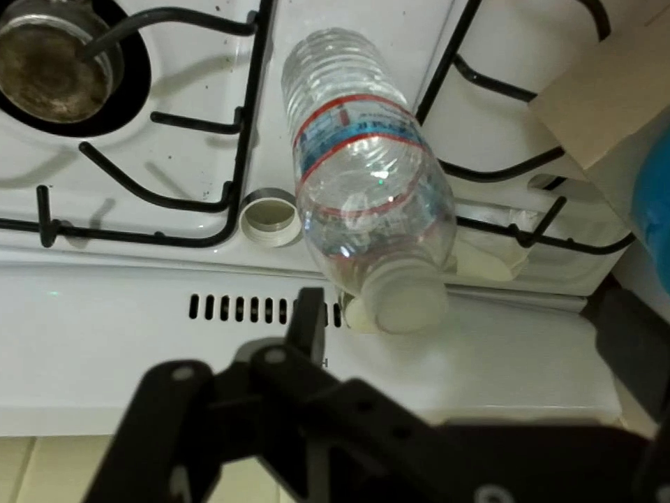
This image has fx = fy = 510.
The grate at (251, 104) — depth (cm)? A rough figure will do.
Looks like 32 centimetres.
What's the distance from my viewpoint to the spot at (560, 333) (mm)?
468 millimetres.
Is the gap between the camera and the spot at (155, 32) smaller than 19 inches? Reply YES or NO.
YES
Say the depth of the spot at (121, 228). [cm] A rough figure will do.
About 38 centimetres.
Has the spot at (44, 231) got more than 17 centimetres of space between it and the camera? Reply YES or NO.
YES
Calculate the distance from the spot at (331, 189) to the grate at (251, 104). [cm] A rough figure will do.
Close to 16 centimetres.
